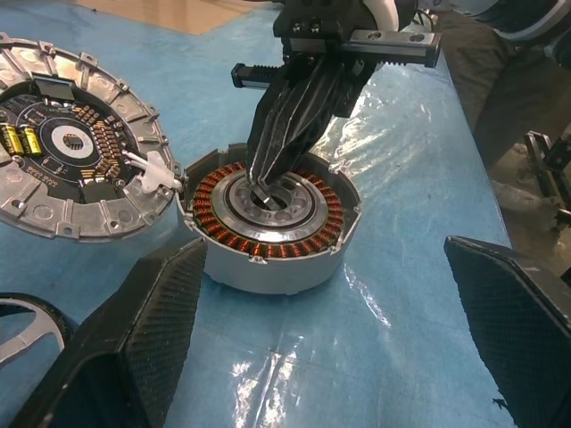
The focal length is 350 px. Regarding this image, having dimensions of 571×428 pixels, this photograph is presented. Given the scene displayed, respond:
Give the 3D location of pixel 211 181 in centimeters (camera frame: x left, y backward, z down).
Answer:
(4.0, -18.5, -1.9)

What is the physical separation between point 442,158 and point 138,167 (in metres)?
0.25

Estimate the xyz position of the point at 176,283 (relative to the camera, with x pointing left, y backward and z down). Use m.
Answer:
(0.025, -0.079, 0.015)

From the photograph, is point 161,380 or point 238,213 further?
point 238,213

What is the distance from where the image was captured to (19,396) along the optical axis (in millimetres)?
121

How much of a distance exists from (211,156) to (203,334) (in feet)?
0.31

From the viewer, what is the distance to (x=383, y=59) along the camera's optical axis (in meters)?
0.16

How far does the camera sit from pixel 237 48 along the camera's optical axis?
0.43 m

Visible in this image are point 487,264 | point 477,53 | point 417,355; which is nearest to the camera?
point 487,264

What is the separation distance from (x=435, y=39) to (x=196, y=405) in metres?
0.18

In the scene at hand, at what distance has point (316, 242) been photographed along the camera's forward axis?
0.16 meters

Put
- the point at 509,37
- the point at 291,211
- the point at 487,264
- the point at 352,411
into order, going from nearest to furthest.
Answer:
the point at 487,264 → the point at 352,411 → the point at 291,211 → the point at 509,37

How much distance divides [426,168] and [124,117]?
0.738 ft

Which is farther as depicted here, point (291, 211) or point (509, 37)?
point (509, 37)

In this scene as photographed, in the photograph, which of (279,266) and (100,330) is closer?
(100,330)

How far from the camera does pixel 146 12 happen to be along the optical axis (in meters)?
0.48

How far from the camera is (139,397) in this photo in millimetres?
62

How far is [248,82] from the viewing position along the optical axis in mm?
203

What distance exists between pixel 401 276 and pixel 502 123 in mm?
831

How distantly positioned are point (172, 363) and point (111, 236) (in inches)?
3.10

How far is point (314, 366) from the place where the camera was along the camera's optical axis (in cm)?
14.3

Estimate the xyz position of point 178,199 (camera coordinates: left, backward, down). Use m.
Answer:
(0.050, -0.160, -0.008)

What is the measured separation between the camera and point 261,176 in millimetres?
153
